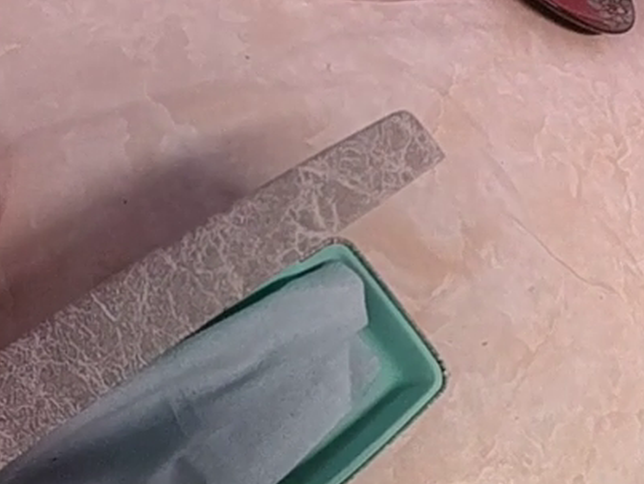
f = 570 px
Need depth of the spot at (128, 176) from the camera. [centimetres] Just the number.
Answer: 19.5
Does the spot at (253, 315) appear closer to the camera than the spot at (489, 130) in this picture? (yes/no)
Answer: yes
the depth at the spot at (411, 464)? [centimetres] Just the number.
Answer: 19.0
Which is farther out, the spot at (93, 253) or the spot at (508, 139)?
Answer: spot at (508, 139)
